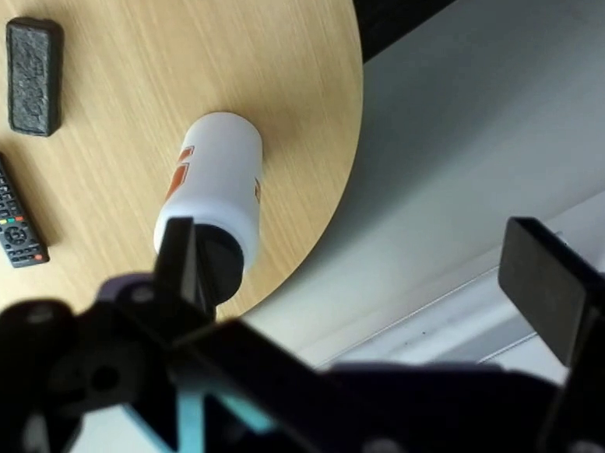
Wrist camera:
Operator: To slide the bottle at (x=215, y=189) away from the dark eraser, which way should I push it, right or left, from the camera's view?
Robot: right
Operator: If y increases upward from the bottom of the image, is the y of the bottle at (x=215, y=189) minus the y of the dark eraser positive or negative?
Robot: negative
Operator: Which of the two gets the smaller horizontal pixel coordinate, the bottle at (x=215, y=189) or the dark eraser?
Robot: the dark eraser
